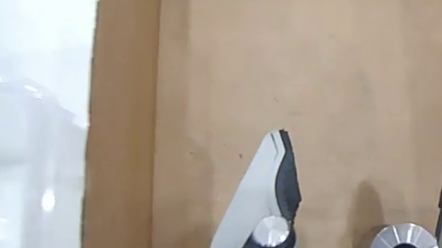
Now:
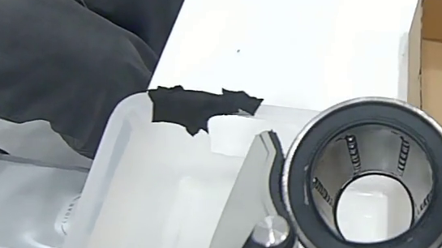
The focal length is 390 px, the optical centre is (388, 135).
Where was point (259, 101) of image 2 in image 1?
out of view
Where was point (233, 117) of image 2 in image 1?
out of view
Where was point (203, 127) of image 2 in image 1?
out of view
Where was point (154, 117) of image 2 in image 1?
out of view
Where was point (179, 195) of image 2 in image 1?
out of view
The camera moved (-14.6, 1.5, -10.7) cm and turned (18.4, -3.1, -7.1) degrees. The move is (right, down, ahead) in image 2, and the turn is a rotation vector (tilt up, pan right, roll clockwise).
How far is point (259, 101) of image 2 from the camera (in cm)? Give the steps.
Same point in image 1: out of view, so can't triangulate
Estimated depth ≈ 23.6 cm
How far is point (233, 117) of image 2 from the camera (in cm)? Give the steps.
Same point in image 1: out of view, so can't triangulate
Estimated depth ≈ 24.5 cm
